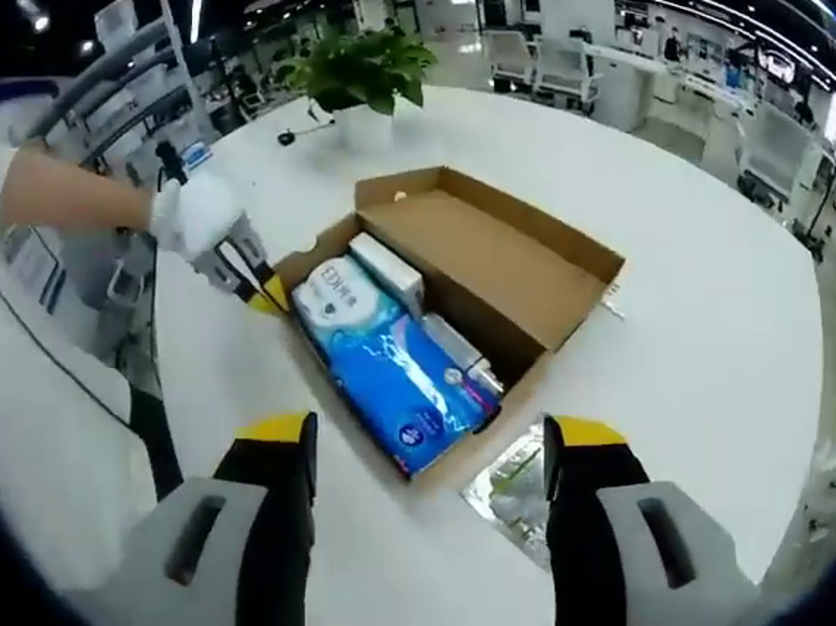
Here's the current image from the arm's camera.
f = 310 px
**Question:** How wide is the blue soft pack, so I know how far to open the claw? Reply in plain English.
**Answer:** roughly 9.3 cm

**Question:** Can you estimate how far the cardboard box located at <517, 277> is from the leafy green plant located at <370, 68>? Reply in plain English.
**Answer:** It's about 55.0 cm.

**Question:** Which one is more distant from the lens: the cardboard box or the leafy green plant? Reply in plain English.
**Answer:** It's the leafy green plant.

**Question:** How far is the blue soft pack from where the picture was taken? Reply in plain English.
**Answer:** 24.0 cm.

